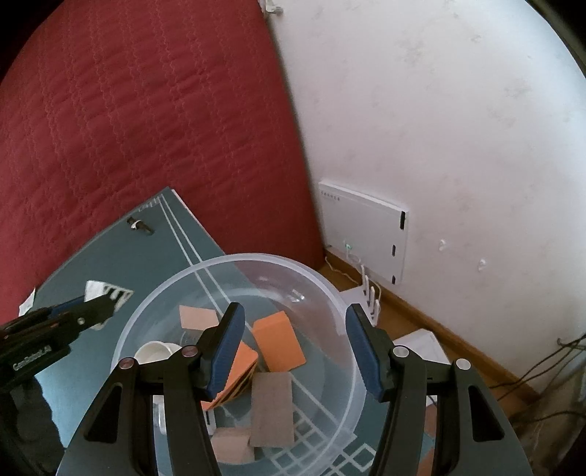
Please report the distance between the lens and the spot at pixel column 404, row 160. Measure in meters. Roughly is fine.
approx. 0.53 m

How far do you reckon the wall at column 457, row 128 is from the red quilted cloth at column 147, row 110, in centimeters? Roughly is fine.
approx. 80 cm

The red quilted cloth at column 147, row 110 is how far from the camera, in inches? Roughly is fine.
approx. 18 in

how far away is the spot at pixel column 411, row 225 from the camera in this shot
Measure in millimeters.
approx. 633 mm

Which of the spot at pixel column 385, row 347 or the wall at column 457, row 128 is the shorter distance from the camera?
the spot at pixel column 385, row 347

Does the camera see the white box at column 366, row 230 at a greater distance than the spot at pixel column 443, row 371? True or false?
true

